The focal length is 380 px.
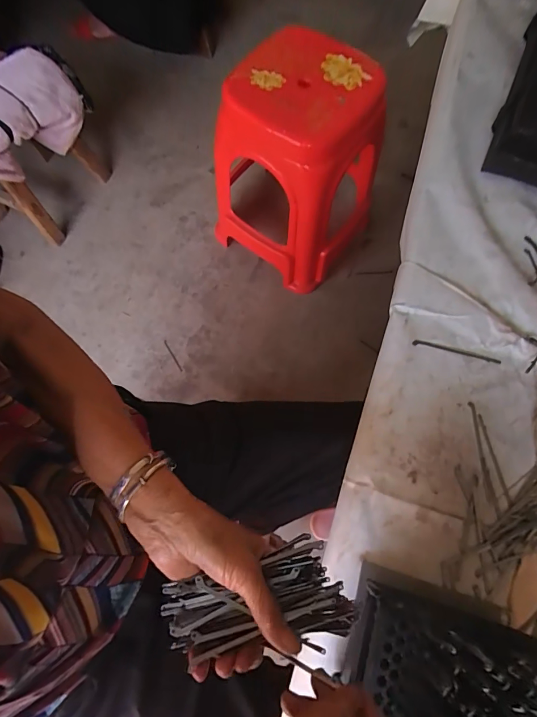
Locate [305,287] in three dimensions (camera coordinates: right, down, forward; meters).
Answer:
(0.112, -0.214, 1.140)

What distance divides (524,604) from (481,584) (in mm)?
44

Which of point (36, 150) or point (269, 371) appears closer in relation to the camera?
point (269, 371)

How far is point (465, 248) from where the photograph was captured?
505 mm

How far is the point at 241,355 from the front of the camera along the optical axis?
108.5 centimetres

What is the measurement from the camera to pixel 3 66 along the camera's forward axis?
3.233 feet

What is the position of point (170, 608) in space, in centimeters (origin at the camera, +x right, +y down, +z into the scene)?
(-7.7, 19.4, 29.3)

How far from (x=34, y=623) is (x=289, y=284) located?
990mm

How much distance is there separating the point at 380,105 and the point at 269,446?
2.286 ft

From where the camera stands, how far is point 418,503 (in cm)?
41.5

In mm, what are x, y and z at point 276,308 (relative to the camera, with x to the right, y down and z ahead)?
(22, -145, 1099)

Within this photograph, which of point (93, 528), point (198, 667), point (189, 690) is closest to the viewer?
point (198, 667)

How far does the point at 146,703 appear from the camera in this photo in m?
0.39

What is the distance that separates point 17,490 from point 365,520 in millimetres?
330

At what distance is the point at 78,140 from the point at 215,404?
3.654ft

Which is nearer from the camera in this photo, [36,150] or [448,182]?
[448,182]

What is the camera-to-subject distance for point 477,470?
427 mm

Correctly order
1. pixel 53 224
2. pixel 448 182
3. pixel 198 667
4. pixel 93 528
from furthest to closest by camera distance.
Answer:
pixel 53 224
pixel 448 182
pixel 93 528
pixel 198 667

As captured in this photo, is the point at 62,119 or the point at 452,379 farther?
the point at 62,119

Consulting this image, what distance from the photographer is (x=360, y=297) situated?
3.650 ft

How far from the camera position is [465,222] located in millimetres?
514

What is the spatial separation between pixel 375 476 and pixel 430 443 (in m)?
0.08

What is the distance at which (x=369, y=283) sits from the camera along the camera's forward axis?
3.736 feet
